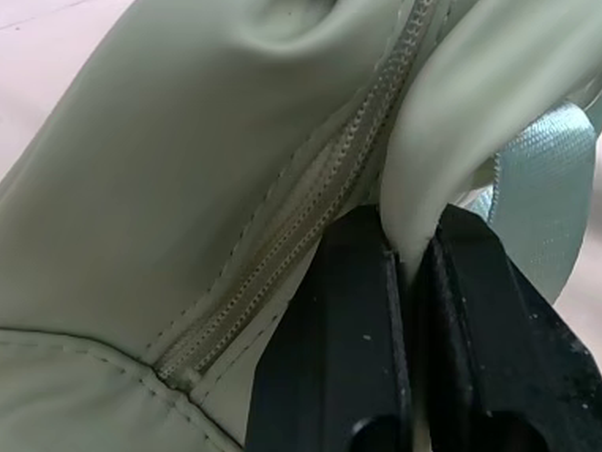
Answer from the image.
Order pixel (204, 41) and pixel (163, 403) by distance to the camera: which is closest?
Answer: pixel (204, 41)
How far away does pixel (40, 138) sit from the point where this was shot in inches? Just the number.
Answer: 3.7
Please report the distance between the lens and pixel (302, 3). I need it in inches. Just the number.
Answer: 3.4
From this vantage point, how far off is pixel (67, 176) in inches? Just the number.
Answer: 3.6
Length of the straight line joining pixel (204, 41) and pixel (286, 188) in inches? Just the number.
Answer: 1.0
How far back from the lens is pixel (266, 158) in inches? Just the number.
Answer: 3.6
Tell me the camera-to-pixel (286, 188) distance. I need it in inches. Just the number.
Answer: 3.7
